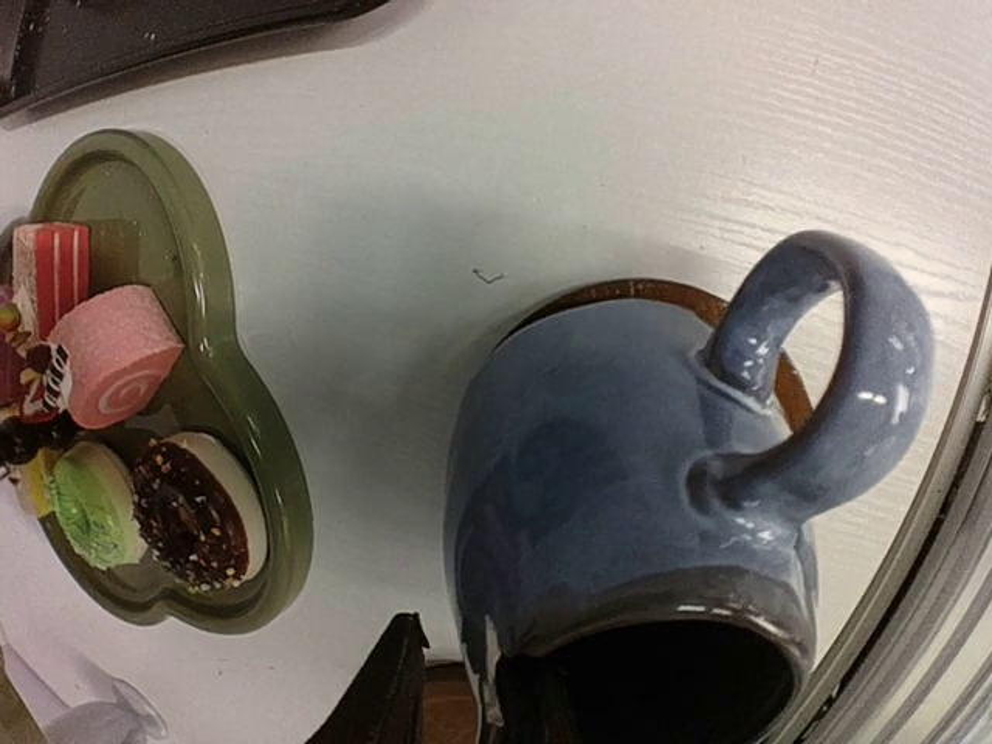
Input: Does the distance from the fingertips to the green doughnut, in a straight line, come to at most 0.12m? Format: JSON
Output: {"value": false}
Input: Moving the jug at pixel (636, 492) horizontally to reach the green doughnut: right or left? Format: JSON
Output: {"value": "left"}
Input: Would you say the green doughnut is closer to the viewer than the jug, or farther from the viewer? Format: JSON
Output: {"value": "farther"}
